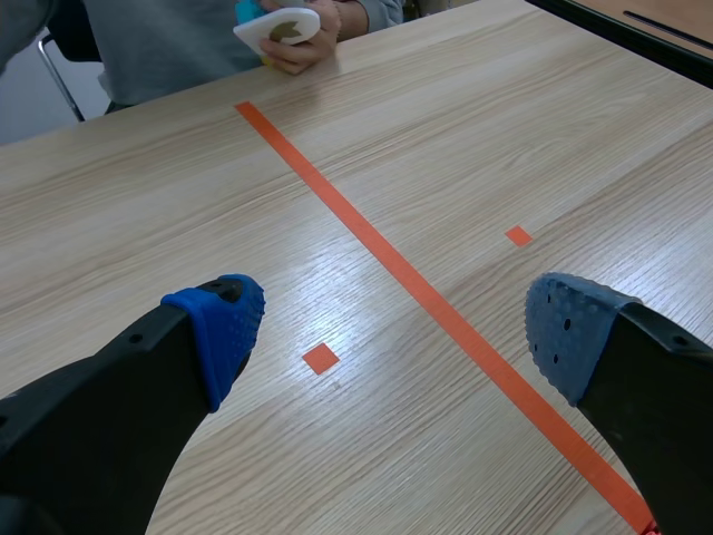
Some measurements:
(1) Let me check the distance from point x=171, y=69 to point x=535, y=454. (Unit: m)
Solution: Somewhere around 0.593 meters.
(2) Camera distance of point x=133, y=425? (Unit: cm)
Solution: Somewhere near 7.7 centimeters.
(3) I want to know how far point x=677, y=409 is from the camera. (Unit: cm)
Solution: It's 7.7 centimeters away.
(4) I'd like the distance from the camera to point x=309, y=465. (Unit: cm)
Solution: It's roughly 28.5 centimeters from the lens.
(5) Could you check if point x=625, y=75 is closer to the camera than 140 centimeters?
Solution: Yep.
